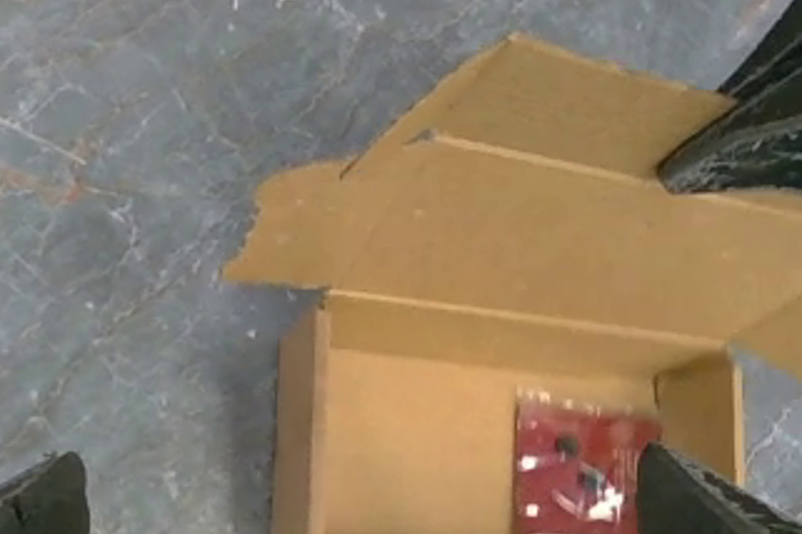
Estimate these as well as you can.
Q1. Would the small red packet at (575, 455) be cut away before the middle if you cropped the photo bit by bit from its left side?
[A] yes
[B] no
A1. B

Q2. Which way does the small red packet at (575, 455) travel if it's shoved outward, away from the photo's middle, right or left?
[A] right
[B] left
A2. A

